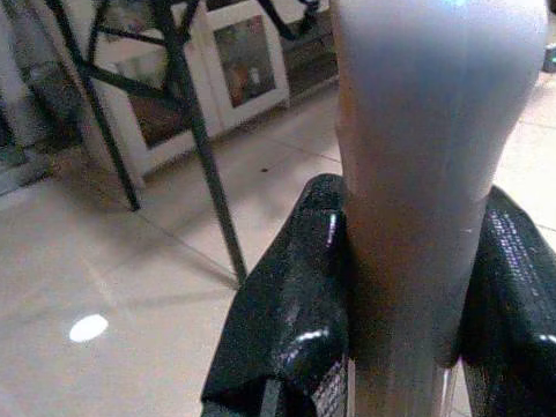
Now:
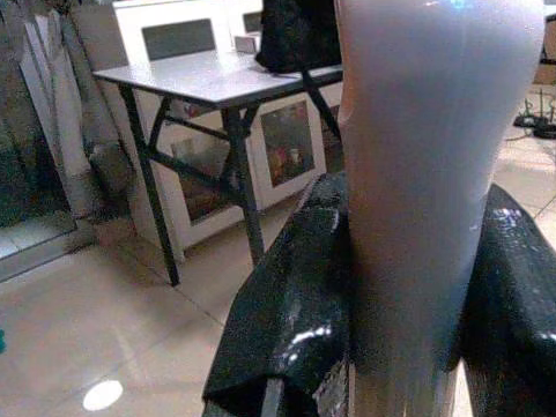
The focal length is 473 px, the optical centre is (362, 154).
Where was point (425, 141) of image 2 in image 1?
moved
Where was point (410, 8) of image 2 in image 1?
moved
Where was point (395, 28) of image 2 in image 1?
moved
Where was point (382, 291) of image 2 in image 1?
on the gripper
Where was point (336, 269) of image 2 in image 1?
on the gripper
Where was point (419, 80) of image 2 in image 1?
moved
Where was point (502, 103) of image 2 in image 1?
moved
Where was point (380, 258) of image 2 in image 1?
on the gripper
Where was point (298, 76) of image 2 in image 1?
out of view
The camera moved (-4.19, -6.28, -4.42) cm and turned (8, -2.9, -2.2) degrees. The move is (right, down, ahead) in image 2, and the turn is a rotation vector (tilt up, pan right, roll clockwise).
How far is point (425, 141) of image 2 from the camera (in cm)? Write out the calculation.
Match in image 1: it moved, so can't triangulate
Estimated depth ≈ 5.8 cm
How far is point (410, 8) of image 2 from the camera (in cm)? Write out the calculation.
Match in image 1: it moved, so can't triangulate
Estimated depth ≈ 5.8 cm
